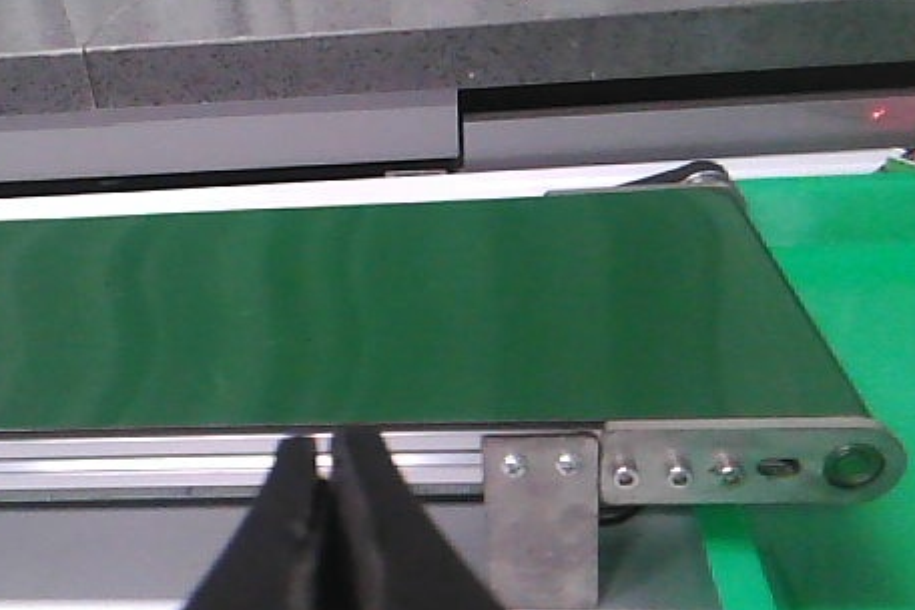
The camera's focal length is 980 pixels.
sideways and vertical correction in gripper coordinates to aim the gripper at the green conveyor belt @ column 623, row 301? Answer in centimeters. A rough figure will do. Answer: 10 cm right, 7 cm down
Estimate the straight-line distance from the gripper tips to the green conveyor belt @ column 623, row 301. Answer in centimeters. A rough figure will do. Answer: 25 cm
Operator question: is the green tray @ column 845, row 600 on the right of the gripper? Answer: Yes
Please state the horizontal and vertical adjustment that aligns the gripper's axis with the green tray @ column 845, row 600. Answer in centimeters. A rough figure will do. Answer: 16 cm right, 14 cm down
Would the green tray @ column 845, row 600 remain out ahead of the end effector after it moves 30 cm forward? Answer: No
